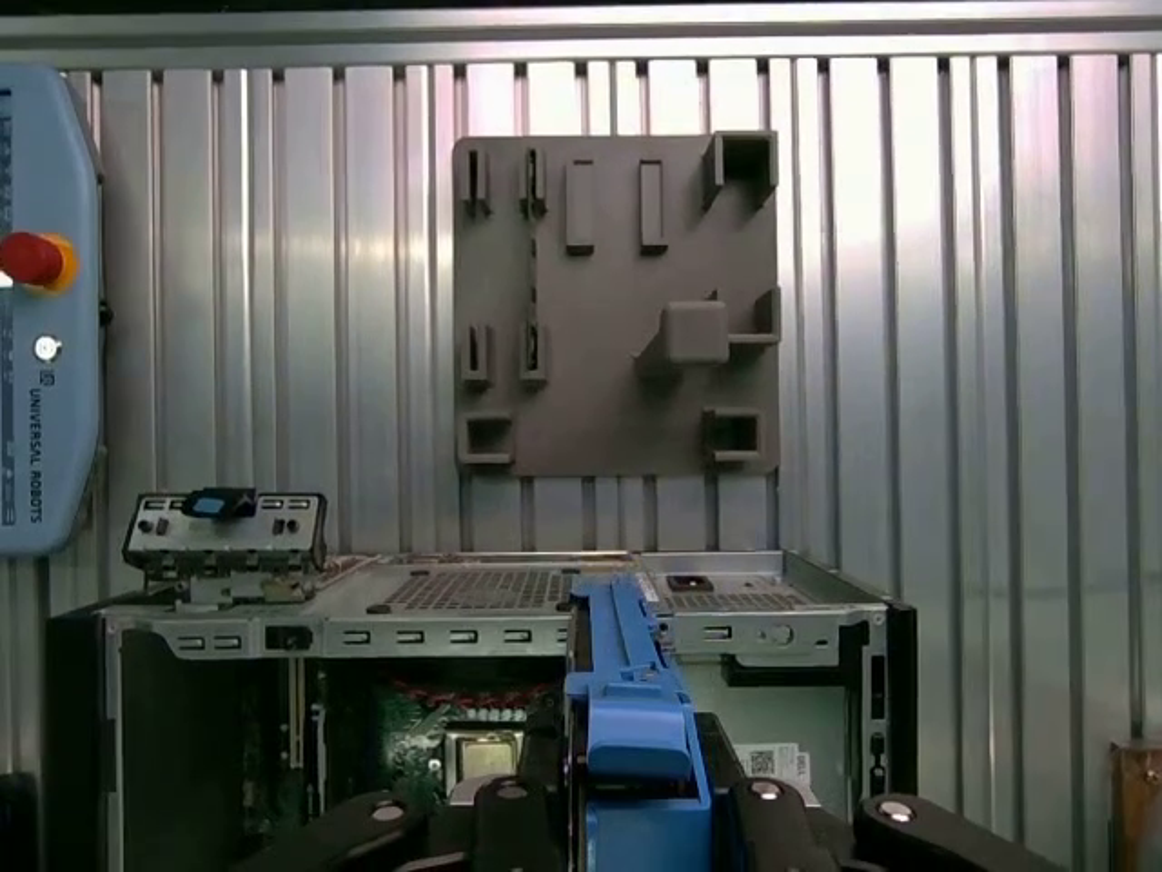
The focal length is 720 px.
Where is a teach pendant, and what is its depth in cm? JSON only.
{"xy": [35, 307], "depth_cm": 42.0}
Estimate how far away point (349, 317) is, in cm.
46.4
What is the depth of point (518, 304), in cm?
45.4
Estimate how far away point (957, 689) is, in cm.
46.7
